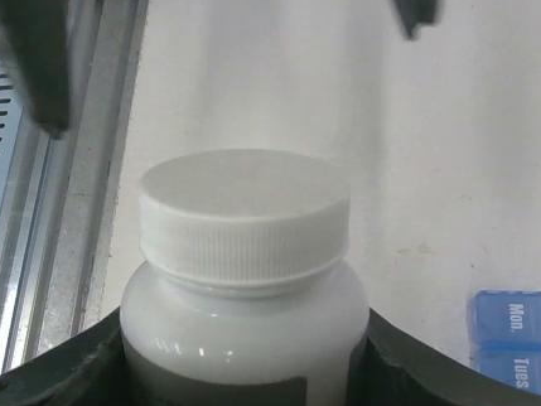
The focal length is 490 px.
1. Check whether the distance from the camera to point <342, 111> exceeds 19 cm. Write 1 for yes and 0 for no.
1
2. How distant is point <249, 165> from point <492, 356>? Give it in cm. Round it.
21 cm
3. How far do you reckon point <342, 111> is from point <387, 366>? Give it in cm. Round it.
27 cm
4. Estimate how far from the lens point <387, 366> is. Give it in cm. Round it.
8 cm
